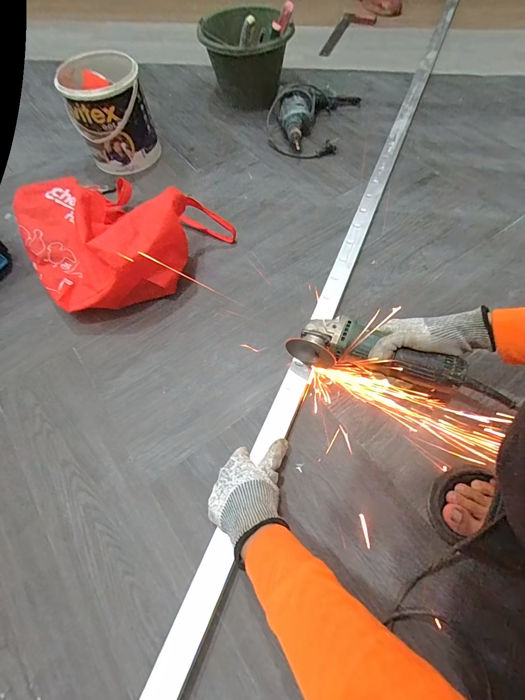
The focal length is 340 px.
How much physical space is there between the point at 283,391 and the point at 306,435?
82 millimetres

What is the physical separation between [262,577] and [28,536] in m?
0.40

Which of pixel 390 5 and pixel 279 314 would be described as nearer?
pixel 279 314

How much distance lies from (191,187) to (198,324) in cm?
40.4

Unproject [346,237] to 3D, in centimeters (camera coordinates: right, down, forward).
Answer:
(18.1, -24.2, 72.8)

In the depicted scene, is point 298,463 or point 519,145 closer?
point 298,463

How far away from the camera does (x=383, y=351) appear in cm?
49.5

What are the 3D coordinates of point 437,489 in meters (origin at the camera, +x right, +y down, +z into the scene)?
(0.256, 0.205, 0.497)

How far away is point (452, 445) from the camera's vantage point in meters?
0.53

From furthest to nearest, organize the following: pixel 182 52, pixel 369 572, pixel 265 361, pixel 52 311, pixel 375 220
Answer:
pixel 182 52, pixel 375 220, pixel 52 311, pixel 265 361, pixel 369 572

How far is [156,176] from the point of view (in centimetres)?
85.9

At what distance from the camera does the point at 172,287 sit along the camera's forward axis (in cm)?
69.4

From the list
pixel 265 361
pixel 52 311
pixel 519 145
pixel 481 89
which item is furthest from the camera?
pixel 481 89

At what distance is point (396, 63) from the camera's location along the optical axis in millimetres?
1088

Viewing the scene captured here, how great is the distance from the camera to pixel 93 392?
1.968 feet

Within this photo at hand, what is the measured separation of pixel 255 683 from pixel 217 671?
0.162ft

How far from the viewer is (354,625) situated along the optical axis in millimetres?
246

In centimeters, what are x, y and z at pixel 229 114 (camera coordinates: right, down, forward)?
(-9.8, -70.1, 101.0)

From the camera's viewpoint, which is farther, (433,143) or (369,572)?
(433,143)

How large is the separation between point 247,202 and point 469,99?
75.1cm

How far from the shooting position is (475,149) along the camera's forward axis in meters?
0.89

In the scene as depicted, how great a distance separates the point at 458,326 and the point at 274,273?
0.37m

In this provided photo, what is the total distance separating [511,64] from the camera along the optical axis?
1107 mm
